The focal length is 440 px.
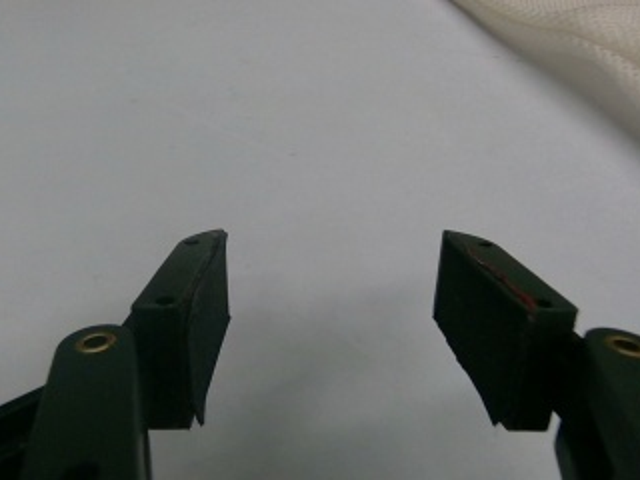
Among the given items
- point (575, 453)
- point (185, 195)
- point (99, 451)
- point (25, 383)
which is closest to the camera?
point (99, 451)

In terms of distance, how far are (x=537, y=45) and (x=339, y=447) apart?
0.806ft

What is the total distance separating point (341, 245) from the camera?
0.161 m

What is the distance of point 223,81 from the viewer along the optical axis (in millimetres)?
215

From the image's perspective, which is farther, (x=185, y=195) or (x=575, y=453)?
(x=185, y=195)

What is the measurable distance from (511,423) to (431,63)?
0.218 meters

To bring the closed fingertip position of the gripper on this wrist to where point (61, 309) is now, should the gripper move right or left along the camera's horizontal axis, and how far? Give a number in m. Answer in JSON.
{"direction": "left", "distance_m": 0.085}

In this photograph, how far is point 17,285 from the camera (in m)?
0.136

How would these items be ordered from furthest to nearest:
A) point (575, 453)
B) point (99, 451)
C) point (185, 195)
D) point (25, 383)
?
point (185, 195)
point (25, 383)
point (575, 453)
point (99, 451)

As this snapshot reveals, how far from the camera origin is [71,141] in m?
0.178

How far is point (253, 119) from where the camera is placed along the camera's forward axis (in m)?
0.199

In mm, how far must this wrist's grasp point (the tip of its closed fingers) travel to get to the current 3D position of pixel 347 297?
37

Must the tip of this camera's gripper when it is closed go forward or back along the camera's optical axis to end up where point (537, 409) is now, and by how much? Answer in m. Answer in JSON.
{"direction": "back", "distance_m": 0.037}

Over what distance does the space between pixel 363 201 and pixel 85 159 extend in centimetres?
11.6

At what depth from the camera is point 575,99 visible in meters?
0.242

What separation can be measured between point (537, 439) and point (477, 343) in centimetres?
6.2

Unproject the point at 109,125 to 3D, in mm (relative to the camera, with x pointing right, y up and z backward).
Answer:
(-94, 51, -187)

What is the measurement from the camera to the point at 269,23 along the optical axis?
0.256 metres

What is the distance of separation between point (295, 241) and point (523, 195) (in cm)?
10.3

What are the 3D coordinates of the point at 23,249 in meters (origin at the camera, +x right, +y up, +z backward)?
(-0.104, -0.003, -0.145)

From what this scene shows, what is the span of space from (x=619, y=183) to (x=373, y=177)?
114mm

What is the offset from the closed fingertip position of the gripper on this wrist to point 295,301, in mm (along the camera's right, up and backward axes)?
(-11, -13, -31)

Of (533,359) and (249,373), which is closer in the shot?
(533,359)

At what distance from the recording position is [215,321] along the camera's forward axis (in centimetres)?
8.8

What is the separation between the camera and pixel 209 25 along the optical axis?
0.248 m

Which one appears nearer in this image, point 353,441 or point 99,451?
point 99,451

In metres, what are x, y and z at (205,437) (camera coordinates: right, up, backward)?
(-0.032, -0.054, -0.116)
